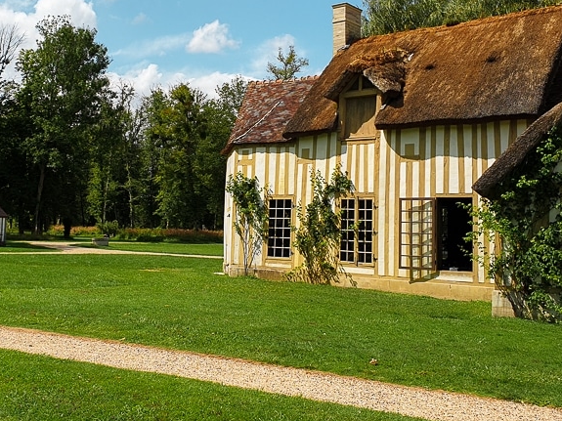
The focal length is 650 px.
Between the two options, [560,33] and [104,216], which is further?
[104,216]

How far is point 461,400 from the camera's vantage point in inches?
301

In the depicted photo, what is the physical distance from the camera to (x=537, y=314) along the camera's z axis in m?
13.7

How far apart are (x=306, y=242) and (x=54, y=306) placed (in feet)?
26.6

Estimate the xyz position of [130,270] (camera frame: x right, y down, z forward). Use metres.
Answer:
(-4.98, 1.96, 21.31)

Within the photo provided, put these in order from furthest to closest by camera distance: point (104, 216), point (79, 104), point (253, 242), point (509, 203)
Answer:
1. point (104, 216)
2. point (79, 104)
3. point (253, 242)
4. point (509, 203)

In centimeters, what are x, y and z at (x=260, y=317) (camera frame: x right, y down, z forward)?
(-39, 197, 1211)

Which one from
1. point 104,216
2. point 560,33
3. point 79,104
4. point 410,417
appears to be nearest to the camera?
point 410,417

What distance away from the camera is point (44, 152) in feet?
145

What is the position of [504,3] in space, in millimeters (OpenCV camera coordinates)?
(9014, -8405, 26741)

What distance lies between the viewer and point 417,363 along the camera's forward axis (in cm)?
911

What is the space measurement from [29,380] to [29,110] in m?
43.2

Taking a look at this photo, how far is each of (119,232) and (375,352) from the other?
41.5m

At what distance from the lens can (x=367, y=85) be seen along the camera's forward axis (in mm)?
17900

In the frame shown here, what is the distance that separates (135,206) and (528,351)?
52881 mm

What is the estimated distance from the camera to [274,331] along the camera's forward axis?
10840 millimetres

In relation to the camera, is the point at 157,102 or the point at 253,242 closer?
the point at 253,242

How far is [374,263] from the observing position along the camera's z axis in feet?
57.5

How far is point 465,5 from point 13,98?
34.4 metres

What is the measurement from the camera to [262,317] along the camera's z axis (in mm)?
12116

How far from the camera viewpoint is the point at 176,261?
26970mm

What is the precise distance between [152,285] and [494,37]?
11110 millimetres
